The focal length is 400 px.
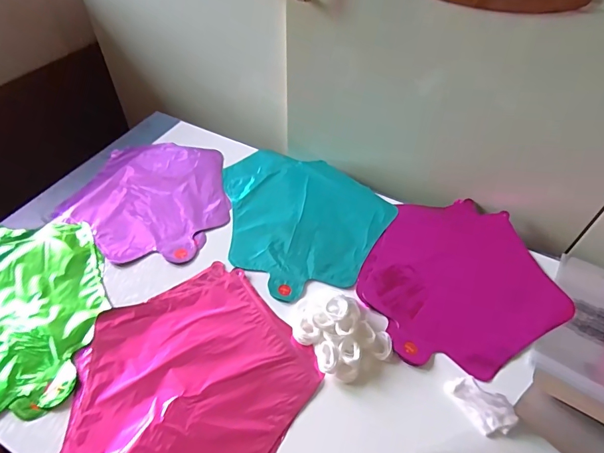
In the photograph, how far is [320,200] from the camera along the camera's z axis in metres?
0.589

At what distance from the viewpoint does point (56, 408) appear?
1.277 feet

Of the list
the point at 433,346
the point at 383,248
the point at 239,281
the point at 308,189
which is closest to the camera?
the point at 433,346

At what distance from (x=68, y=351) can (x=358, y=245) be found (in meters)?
0.355

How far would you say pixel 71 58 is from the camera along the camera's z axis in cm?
98.7

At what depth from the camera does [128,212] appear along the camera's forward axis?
56.9 cm

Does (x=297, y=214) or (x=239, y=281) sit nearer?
(x=239, y=281)

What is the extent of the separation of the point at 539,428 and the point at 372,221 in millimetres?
297

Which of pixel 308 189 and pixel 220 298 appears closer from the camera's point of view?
pixel 220 298

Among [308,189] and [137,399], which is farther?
[308,189]

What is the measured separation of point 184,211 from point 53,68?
70.9 cm

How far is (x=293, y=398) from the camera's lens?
399 mm

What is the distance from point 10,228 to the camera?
0.575 metres

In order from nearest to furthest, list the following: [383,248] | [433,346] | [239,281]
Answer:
[433,346], [239,281], [383,248]

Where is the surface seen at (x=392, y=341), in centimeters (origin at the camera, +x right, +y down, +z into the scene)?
(9.8, 12.5, 43.6)

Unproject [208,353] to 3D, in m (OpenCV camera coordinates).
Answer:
(-0.100, 0.135, 0.428)

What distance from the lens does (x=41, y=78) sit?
946 mm

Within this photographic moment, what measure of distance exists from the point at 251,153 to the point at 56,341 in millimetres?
388

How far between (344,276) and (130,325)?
0.834ft

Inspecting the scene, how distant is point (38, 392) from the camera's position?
1.309 ft

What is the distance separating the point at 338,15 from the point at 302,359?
0.422 metres

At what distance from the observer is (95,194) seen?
59.9 centimetres

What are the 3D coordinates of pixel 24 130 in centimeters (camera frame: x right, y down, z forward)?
(-67.3, -23.2, 97.3)
